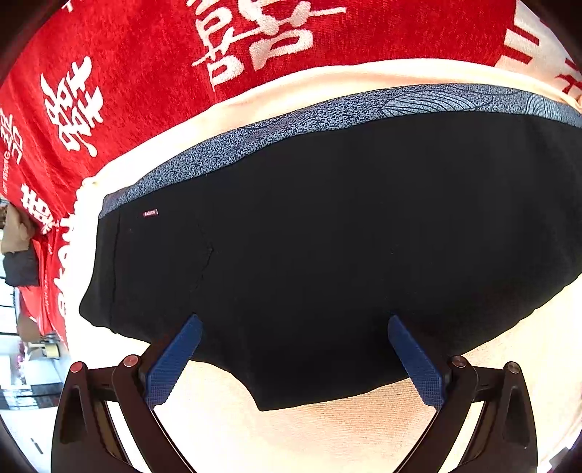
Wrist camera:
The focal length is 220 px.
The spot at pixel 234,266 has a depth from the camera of 139 mm.
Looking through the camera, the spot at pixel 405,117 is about 114 mm away.
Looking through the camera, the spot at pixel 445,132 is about 103 mm away.
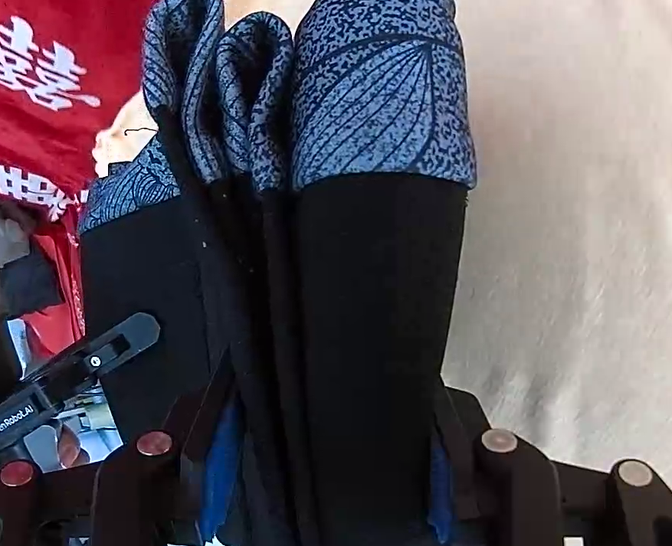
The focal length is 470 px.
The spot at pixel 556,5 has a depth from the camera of 141 mm.
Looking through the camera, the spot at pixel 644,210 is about 129 mm away.
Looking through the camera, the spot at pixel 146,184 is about 189 mm away.
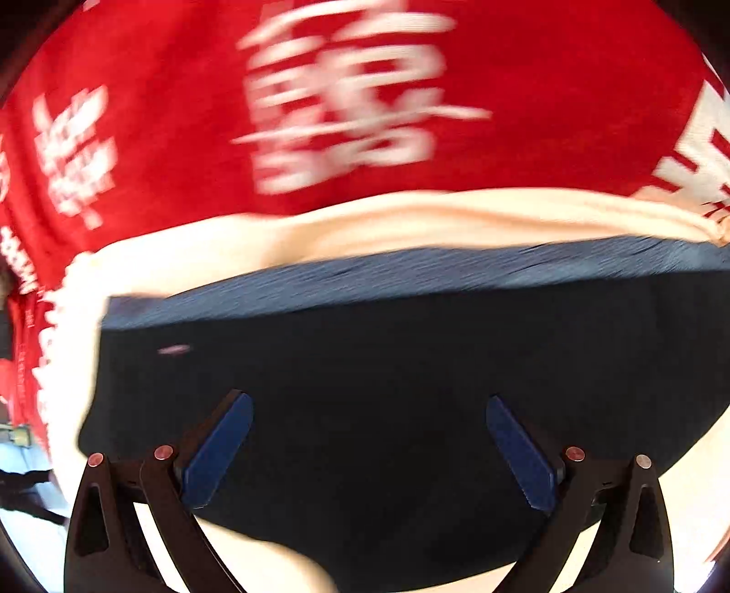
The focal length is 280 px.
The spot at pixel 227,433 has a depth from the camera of 86 mm.
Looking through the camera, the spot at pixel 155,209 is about 162 mm away.
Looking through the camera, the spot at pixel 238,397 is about 100 mm away.
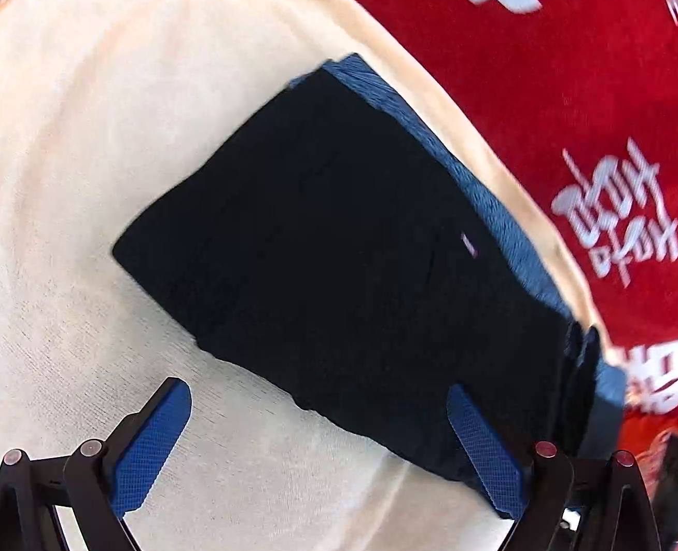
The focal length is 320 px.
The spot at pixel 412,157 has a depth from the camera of 188 mm.
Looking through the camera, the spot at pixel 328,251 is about 155 mm away.
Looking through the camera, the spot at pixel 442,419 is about 169 mm away.
